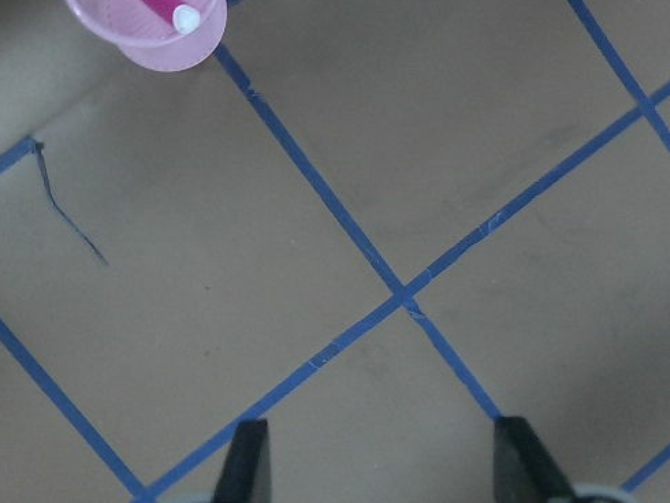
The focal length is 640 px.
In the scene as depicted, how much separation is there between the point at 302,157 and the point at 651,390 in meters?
0.332

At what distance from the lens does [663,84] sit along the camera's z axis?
1.598 feet

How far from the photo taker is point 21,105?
0.433 meters

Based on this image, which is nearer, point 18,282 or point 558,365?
point 18,282

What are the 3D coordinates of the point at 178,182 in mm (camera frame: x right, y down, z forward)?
(-111, -49, 451)

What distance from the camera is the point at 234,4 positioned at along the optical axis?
1.452ft

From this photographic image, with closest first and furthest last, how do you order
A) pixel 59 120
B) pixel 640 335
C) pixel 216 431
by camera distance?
pixel 59 120 → pixel 216 431 → pixel 640 335

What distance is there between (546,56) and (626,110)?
0.251 feet

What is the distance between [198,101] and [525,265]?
272 mm

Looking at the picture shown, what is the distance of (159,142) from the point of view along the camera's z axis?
446 millimetres

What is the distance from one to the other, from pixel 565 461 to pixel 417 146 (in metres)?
0.273

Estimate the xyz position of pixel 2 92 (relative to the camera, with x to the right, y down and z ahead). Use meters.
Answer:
(-0.228, -0.109, 0.430)

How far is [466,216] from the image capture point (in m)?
0.479

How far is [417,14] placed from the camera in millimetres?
459

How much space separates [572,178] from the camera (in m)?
0.486

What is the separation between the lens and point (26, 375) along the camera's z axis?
0.451 meters

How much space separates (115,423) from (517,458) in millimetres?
388

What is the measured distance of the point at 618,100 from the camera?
484mm

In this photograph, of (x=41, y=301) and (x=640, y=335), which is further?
(x=640, y=335)

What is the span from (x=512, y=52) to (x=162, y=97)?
0.849 feet

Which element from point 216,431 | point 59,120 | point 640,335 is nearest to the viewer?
point 59,120

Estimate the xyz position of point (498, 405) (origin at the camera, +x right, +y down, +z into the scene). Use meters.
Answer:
(0.126, 0.118, 0.497)
